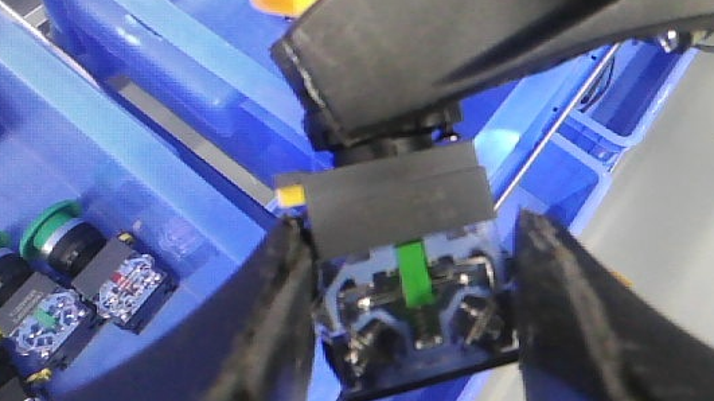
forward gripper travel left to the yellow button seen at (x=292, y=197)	0.6 cm.
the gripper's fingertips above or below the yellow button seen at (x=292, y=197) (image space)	Below.
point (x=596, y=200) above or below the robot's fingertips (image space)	Above.
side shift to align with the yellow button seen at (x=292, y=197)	Left 2.0 cm.
